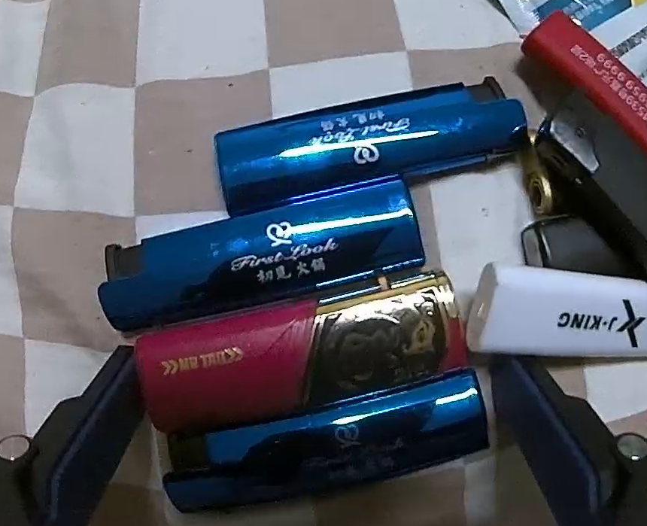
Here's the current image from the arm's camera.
<question>What's the depth to the point at (316, 34) in centimetres? Round it. Return JSON.</question>
<answer>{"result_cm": 11}</answer>
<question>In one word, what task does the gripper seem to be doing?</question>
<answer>Grasping</answer>
<question>What's the range from the camera to the blue lighter at pixel (326, 442) in centimetres? Round it. Return JSON.</question>
<answer>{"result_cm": 9}</answer>
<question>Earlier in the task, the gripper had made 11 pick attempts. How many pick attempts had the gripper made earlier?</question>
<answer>The gripper had made 11 pick attempts.</answer>
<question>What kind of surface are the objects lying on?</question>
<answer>A brown and white checkered cloth</answer>
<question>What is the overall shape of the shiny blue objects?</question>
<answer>Long with rounded sides</answer>
